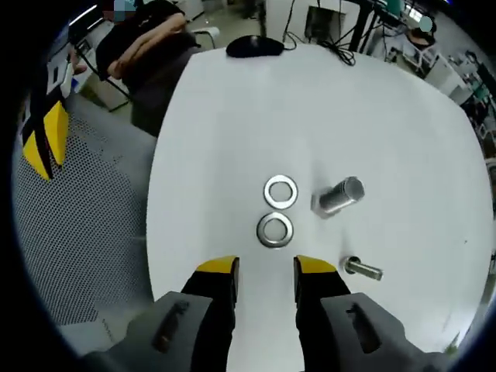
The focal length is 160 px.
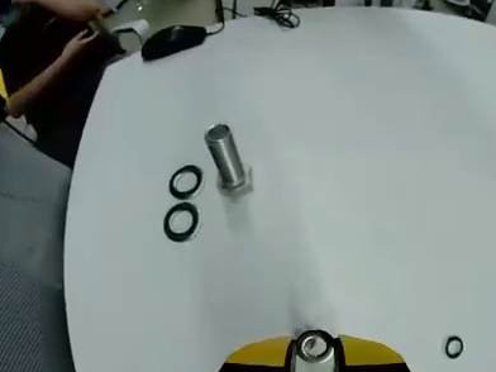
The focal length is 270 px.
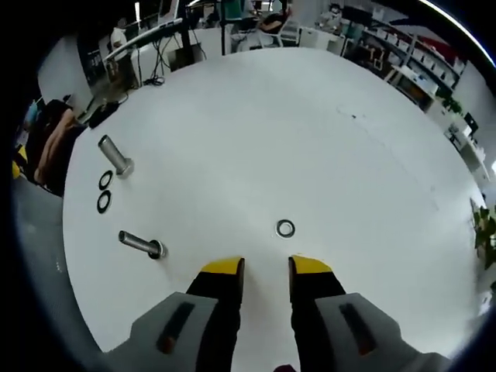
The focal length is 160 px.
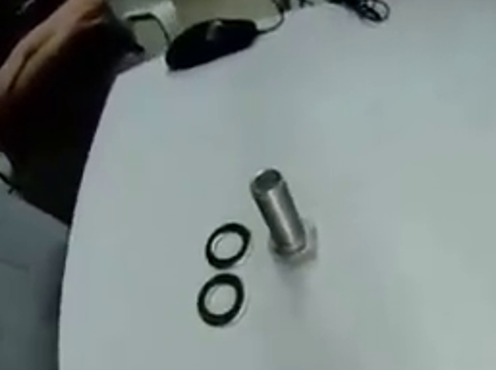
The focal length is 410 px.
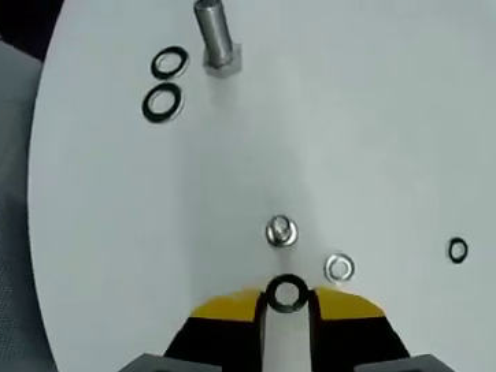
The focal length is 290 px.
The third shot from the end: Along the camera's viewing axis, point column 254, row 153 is 20.1 cm out.
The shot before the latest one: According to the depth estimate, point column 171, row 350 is 25.3 cm from the camera.
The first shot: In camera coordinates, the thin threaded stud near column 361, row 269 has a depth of 10.7 cm.
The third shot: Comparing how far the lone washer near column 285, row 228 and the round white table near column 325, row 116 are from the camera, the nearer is the lone washer.
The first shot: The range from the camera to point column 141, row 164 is 18.5 cm.
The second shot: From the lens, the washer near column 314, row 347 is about 10.9 cm away.
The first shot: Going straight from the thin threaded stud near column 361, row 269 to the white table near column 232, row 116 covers 22.6 cm.
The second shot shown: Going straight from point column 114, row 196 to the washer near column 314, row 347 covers 24.3 cm.
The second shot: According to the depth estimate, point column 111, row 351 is 18.3 cm from the camera.
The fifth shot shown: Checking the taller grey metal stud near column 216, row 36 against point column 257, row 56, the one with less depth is the taller grey metal stud near column 216, row 36.
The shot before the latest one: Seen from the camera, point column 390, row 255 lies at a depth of 23.7 cm.
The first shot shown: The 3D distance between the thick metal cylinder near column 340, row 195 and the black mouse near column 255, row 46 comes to 30.1 cm.
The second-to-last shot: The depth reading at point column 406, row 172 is 27.5 cm.
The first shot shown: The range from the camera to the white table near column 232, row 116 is 20.2 cm.
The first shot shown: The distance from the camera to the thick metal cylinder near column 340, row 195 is 10.7 cm.
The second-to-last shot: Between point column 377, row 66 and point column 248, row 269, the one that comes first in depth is point column 248, row 269.
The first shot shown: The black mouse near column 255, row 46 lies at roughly 22.8 cm from the camera.
